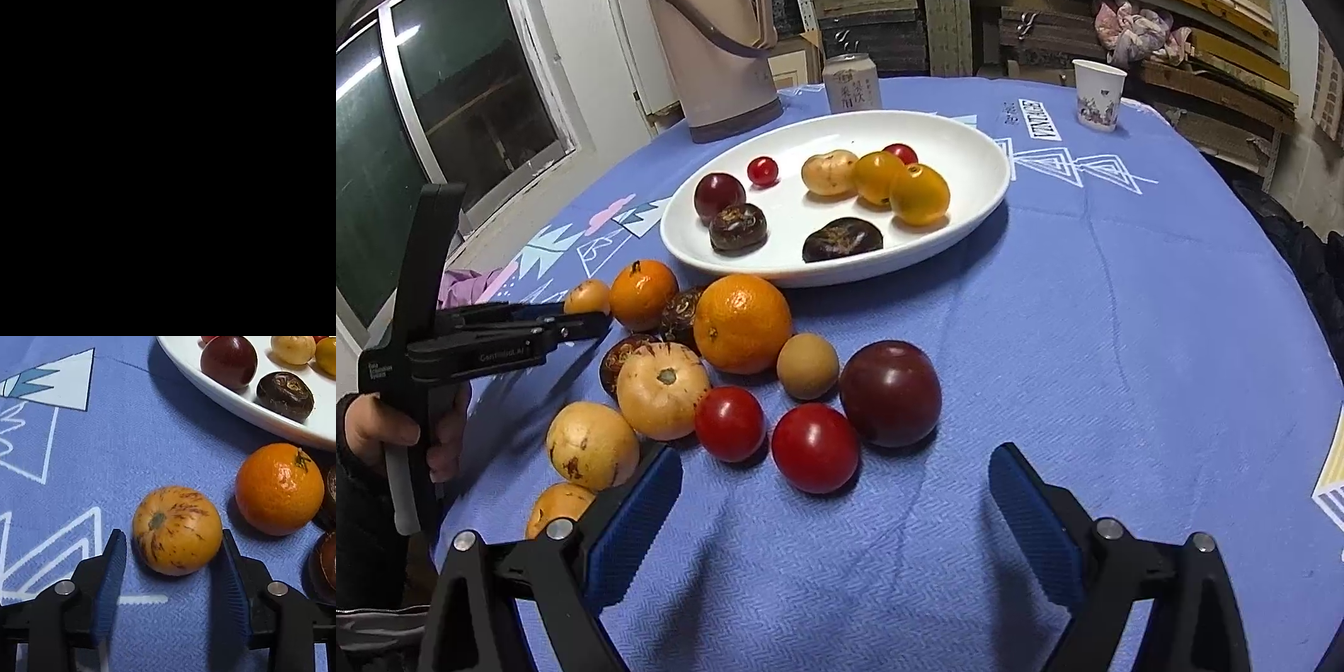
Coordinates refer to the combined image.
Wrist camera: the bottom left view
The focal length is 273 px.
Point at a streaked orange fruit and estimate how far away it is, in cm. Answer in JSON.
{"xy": [176, 530], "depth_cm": 10.2}
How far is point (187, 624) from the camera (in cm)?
10.7
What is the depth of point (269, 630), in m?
0.06
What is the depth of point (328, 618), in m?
0.07
